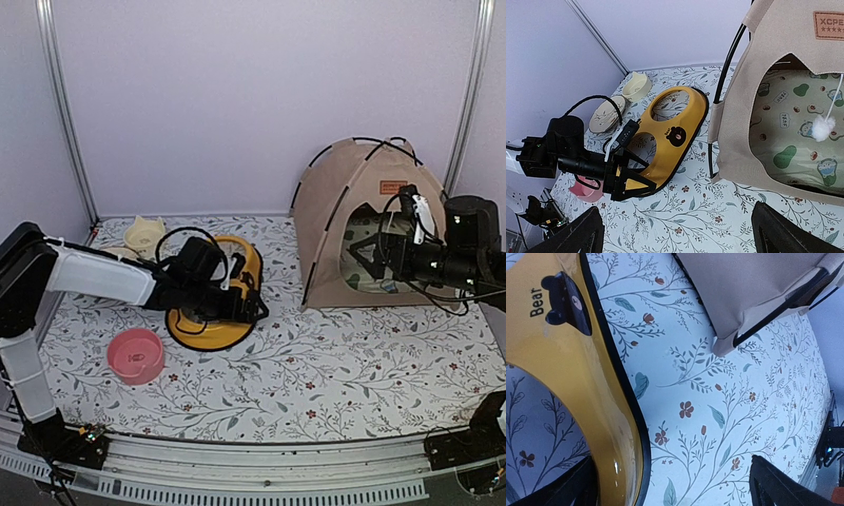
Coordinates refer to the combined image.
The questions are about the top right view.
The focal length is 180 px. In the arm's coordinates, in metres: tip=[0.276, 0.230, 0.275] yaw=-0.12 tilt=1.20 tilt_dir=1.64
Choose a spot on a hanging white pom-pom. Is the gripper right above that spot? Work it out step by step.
Hanging white pom-pom: at (822, 128)
Spot straight below the gripper: (738, 238)
Error right in the image ≈ 0.230 m
Error up in the image ≈ 0.167 m
Image right, in the arm's axes = (cos(yaw), sin(yaw)) = (cos(-0.12), sin(-0.12)) = (0.993, -0.120)
Image up, in the arm's axes = (-sin(yaw), cos(yaw)) = (0.120, 0.993)
Move = error right × image right + error up × image up = 0.230 × (0.993, -0.120) + 0.167 × (0.120, 0.993) = (0.248, 0.138) m
New position = tip + move = (0.276, 0.230) + (0.248, 0.138) = (0.524, 0.368) m
Distance to move = √(0.248² + 0.138²) = 0.284 m
Lined up (within 0.02 m)? 0.284 ≥ 0.02, so no
